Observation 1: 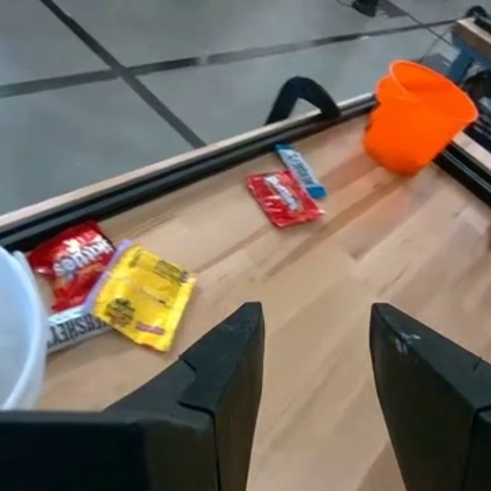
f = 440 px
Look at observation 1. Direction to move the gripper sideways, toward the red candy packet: left.
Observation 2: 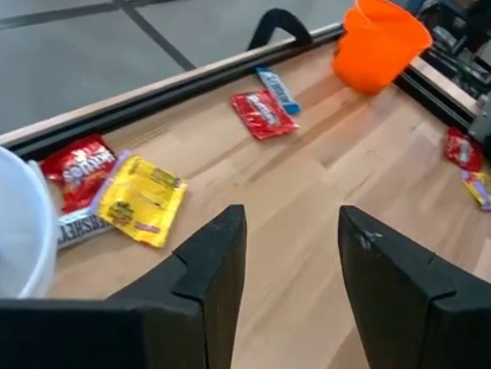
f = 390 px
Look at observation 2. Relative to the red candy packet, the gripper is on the right.
